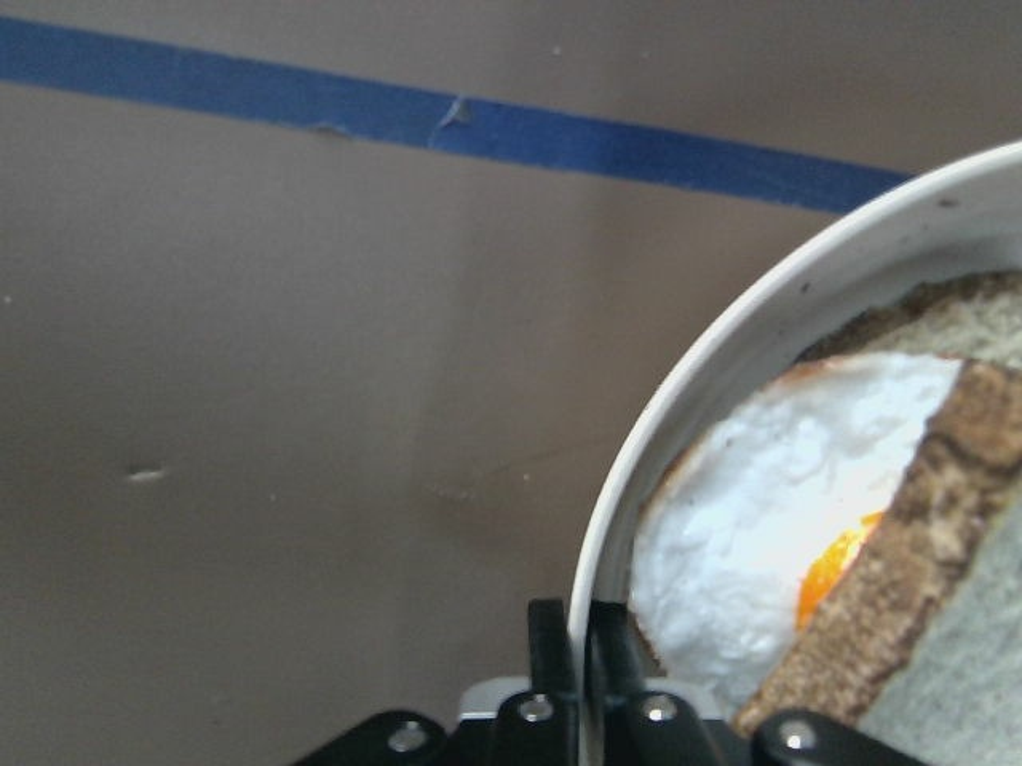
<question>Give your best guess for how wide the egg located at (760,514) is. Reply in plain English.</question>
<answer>The real-world width of the egg located at (760,514) is close to 3.9cm.</answer>
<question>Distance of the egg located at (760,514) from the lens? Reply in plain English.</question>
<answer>The range from the camera to the egg located at (760,514) is 15.5cm.</answer>
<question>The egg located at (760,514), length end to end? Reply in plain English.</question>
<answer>The real-world length of the egg located at (760,514) comes to approximately 7.9cm.</answer>
